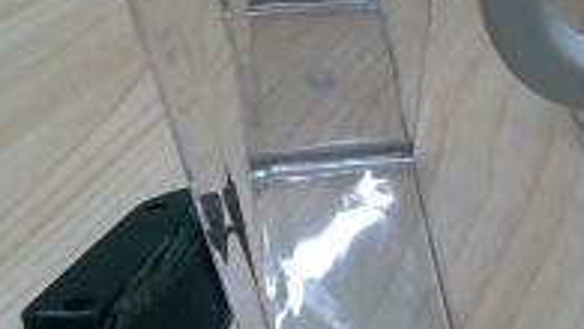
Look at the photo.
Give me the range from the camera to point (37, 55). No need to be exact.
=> Looks like 24 centimetres.
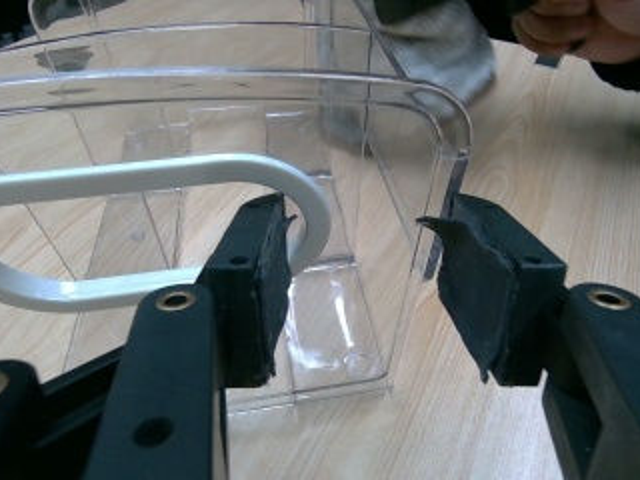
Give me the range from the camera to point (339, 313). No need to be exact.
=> Looks like 22 centimetres.
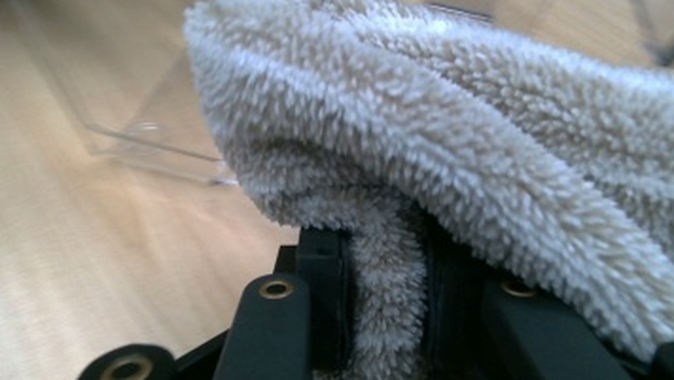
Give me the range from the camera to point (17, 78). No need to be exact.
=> Looks like 17 centimetres.
